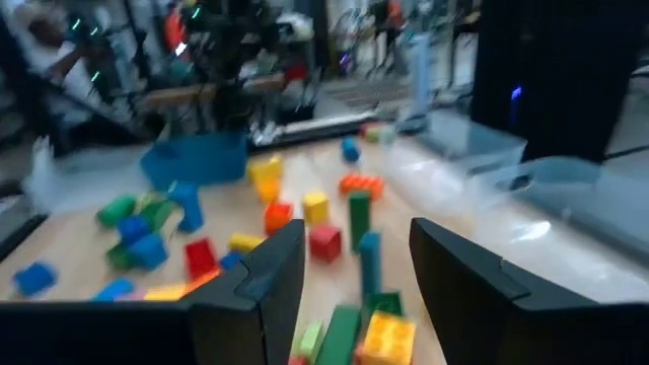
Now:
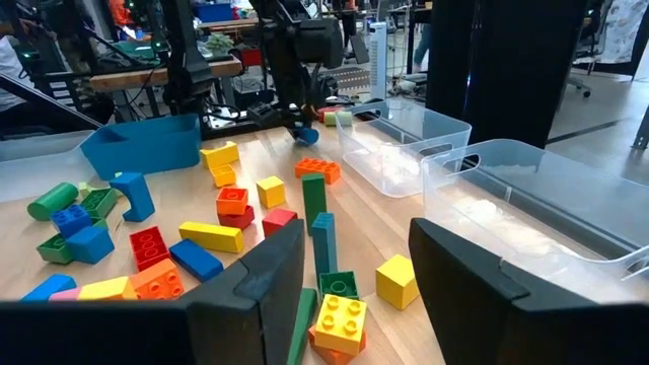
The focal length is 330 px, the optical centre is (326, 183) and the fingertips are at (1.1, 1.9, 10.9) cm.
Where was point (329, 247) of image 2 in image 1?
[375, 267]
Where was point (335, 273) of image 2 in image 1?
[381, 293]
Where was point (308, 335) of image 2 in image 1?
[354, 357]
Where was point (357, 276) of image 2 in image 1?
[403, 297]
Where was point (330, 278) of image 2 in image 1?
[375, 298]
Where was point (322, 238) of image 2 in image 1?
[368, 257]
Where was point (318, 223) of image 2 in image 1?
[364, 242]
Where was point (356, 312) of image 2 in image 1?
[403, 336]
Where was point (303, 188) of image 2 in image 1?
[348, 205]
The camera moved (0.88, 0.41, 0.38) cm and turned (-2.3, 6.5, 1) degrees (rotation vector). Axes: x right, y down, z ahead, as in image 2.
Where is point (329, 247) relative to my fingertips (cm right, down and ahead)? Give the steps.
In image 1: (375, 267)
Lens distortion: small
Corrected for the turn = (375, 267) rotated by (2.3, -6.5, -1) degrees = (338, 252)
Disparity in x = 338 - 329 = 9 px, too small to triangulate
Depth ≈ 29.2 cm
Right of the camera = (x - centre x) * depth / focal length = (329 - 326) * 29.2 / 330 = 0.3 cm
Down from the camera = (y - centre y) * depth / focal length = (247 - 183) * 29.2 / 330 = 5.7 cm
Offset = (right, down, depth) - fingertips = (0.3, 5.7, 29.2) - (1.1, 1.9, 10.9) = (-0.8, 3.8, 18.3) cm
Is that point where the fingertips would close? no
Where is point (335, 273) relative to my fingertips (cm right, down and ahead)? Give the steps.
In image 1: (381, 293)
Lens distortion: small
Corrected for the turn = (381, 293) rotated by (2.3, -6.5, -1) degrees = (344, 277)
Disparity in x = 344 - 335 = 9 px, too small to triangulate
Depth ≈ 30.3 cm
Right of the camera = (x - centre x) * depth / focal length = (335 - 326) * 30.3 / 330 = 0.8 cm
Down from the camera = (y - centre y) * depth / focal length = (273 - 183) * 30.3 / 330 = 8.3 cm
Offset = (right, down, depth) - fingertips = (0.8, 8.3, 30.3) - (1.1, 1.9, 10.9) = (-0.3, 6.4, 19.4) cm
Is that point where the fingertips would close? no
